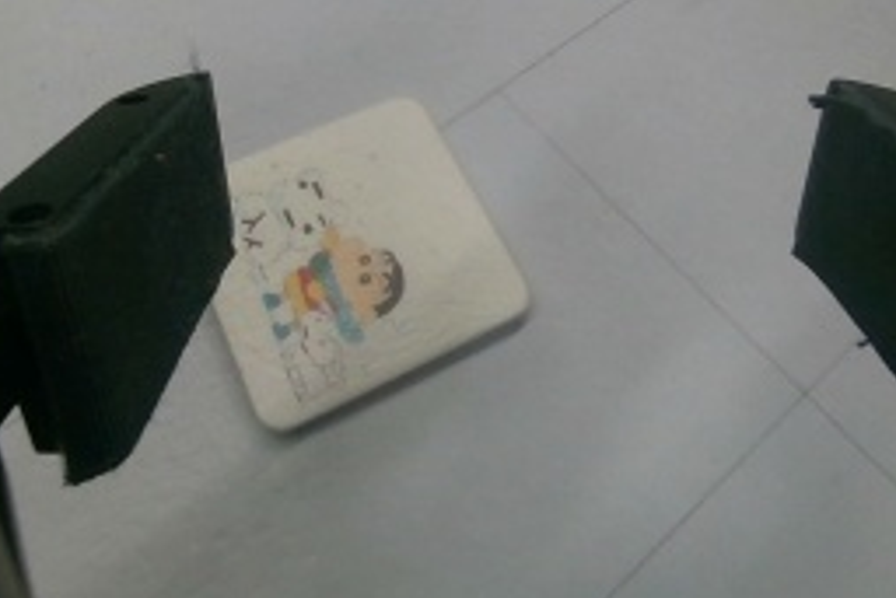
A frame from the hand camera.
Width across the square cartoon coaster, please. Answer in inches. 2.2 in.
